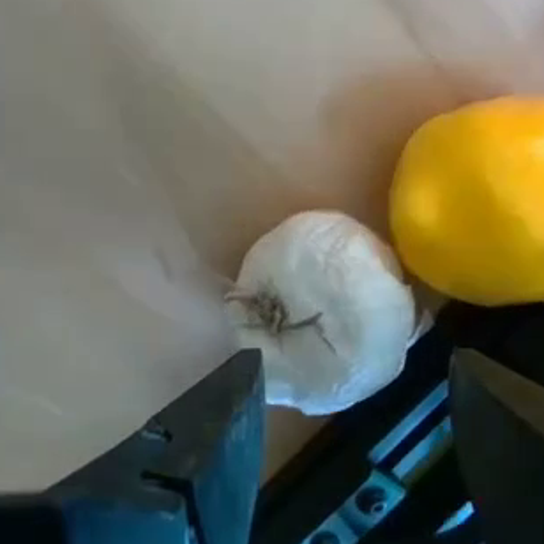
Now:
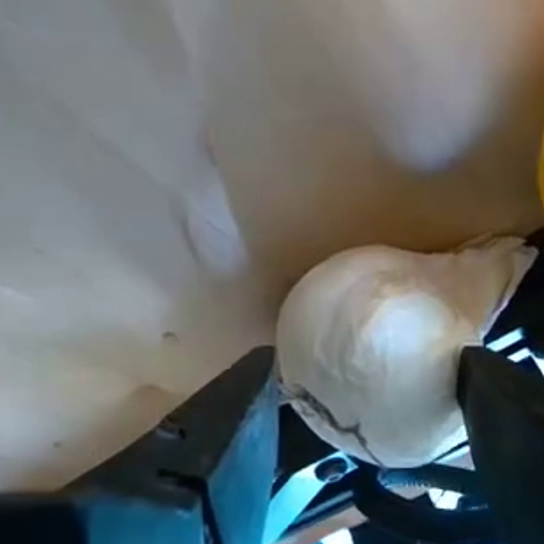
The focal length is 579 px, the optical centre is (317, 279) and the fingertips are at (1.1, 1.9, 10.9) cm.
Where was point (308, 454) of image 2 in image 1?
[299, 529]
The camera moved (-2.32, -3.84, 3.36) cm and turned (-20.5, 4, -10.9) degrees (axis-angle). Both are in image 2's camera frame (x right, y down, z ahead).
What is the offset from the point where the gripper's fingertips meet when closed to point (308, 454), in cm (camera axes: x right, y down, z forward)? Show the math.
Match in image 1: (299, 529)
Lens distortion: small
With the camera's turn undone = (299, 529) rotated by (20.5, -4, 10.9) degrees = (237, 299)
Shift in y = 299 - 454 = -155 px
Pixels from centre = 299 - 279 = 20 px
Depth = (focal length * move down - pixels from centre * move ahead) / shift = (579 * (-3.84) - 20 * 3.36) / (-155) = (-2223.36 - 67.2) / (-155) = -2290.56 / (-155) = 14.8 cm
Right of the camera = (x - centre x) * depth / focal length = (308 - 317) * 14.8 / 579 = -0.2 cm
Down from the camera = (y - centre y) * depth / focal length = (454 - 279) * 14.8 / 579 = 4.5 cm
From the fingertips = (right, down, depth) - fingertips = (-0.2, 4.5, 14.8) - (1.1, 1.9, 10.9) = (-1.3, 2.6, 3.9) cm
Between the fingers? no
